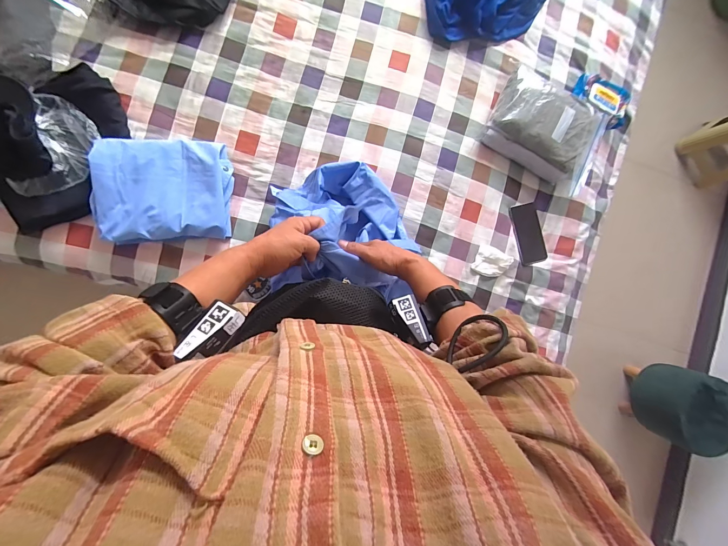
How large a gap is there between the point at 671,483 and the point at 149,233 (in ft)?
6.88

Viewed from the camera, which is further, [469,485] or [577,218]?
[577,218]

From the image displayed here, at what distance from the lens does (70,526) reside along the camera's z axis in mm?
138

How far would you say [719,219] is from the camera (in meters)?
1.21

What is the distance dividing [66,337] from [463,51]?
0.97 metres

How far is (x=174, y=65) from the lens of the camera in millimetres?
726

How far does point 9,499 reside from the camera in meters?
0.13

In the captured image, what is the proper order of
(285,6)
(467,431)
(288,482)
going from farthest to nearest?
(285,6)
(467,431)
(288,482)

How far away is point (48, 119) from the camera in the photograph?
0.65 meters

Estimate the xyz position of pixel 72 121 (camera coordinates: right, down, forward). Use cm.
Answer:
(-61.3, -31.9, 67.4)

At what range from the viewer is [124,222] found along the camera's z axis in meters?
0.67

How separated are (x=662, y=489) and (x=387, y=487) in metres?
1.89

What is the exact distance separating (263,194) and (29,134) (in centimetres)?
43.6

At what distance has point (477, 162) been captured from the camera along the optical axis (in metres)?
0.81

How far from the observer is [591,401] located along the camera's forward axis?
161.2 cm

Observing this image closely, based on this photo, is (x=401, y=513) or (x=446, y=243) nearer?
(x=401, y=513)

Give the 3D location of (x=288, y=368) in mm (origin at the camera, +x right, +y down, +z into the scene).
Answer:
(-50, 63, 212)

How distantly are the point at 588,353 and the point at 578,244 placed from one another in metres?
1.08

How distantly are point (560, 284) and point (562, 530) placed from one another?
2.700 feet

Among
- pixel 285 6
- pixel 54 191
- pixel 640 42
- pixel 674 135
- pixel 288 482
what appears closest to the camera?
pixel 288 482

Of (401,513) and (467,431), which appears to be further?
(467,431)

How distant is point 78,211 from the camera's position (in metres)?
0.71

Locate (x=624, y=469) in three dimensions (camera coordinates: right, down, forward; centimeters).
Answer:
(120.2, 90.5, 147.7)
